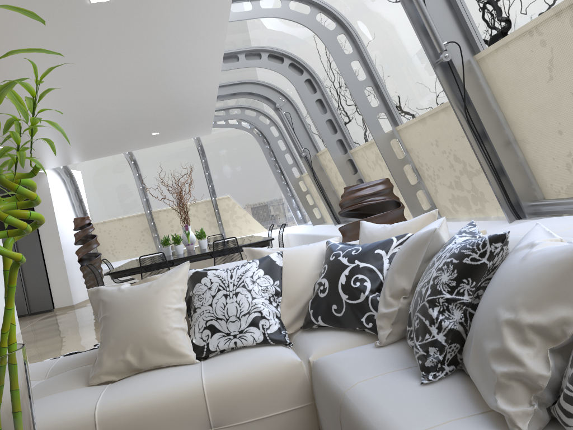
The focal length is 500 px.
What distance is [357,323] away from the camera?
7.74 feet

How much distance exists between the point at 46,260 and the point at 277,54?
708 centimetres

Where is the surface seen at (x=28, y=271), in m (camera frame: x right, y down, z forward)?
(-5.46, 1.19, 10.50)

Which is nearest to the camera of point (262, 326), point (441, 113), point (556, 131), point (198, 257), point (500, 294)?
point (500, 294)

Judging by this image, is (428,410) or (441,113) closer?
(428,410)

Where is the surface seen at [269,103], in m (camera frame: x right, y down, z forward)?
(-0.27, -1.80, 7.98)

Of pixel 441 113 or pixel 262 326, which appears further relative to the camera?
pixel 441 113

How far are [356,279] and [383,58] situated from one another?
9.74ft

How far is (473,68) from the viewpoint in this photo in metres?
3.47

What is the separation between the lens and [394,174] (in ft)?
16.6

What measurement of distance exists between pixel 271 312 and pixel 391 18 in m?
2.95

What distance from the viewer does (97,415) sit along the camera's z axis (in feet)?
6.84

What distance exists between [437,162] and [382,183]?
0.77 m

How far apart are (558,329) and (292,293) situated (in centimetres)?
164

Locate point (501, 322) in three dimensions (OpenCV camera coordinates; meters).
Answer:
(0.57, 0.29, 1.32)

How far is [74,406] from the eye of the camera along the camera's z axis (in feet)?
7.10

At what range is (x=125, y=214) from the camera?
11.6m

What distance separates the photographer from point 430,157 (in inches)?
185

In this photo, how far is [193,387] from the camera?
2168 mm

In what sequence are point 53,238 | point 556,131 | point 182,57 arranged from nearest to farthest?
point 556,131 → point 182,57 → point 53,238

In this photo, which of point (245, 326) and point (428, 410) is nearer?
point (428, 410)

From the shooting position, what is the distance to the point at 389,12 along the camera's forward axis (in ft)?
14.0

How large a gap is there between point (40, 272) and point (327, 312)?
31.7ft
